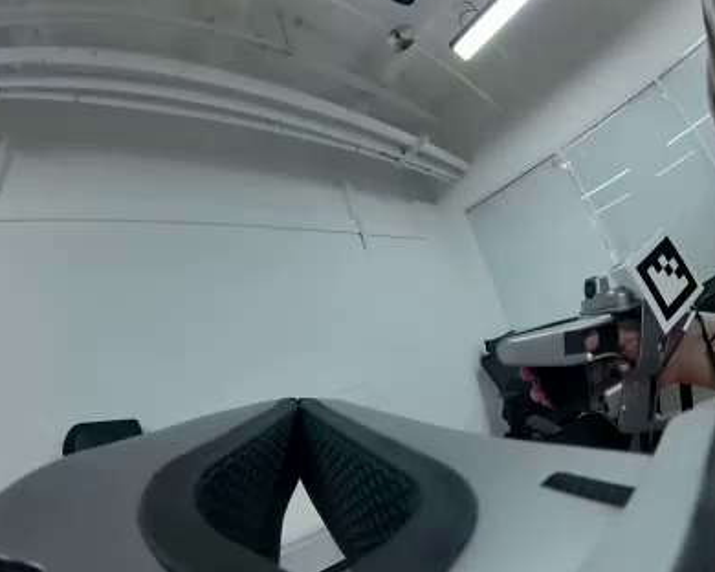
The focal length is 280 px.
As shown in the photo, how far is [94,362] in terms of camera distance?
33.70 inches

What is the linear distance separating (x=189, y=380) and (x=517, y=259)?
2.869 meters

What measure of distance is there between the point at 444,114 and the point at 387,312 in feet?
8.748

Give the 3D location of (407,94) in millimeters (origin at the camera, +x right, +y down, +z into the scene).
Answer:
(648, -2122, 2734)

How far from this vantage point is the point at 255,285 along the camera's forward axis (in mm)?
1509

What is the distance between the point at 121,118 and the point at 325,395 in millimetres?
2290

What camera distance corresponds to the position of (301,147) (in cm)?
225.2

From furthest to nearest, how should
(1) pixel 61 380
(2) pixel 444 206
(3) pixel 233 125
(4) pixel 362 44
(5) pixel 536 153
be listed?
(2) pixel 444 206 > (5) pixel 536 153 > (4) pixel 362 44 > (3) pixel 233 125 > (1) pixel 61 380

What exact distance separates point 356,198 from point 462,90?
2089mm

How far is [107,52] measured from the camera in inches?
27.56

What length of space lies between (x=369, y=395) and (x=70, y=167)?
7.564ft

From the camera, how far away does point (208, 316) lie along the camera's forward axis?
1.273 m

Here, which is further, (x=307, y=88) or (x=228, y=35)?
(x=307, y=88)

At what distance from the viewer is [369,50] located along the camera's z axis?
87.52 inches

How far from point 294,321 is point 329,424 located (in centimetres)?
154.0

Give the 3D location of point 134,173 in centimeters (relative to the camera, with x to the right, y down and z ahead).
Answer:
(-130.7, -67.3, 122.6)

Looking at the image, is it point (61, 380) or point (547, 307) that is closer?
point (61, 380)

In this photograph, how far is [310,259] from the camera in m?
1.829

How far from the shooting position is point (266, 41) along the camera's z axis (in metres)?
1.456

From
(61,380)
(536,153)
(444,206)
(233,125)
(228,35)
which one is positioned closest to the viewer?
(61,380)

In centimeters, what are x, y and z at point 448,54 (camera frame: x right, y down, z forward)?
(102.3, -227.6, 225.9)

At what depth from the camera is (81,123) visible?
104.9 centimetres

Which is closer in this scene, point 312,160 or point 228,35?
point 228,35
